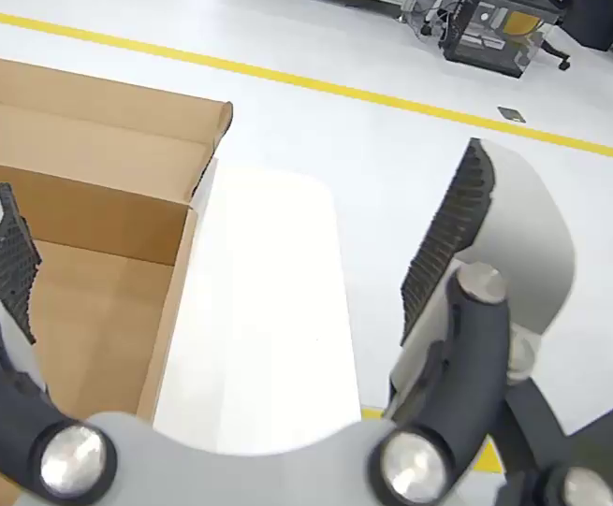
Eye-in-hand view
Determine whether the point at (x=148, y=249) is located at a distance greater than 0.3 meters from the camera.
yes
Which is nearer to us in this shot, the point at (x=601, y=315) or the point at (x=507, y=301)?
the point at (x=507, y=301)
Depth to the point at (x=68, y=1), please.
1.94 meters
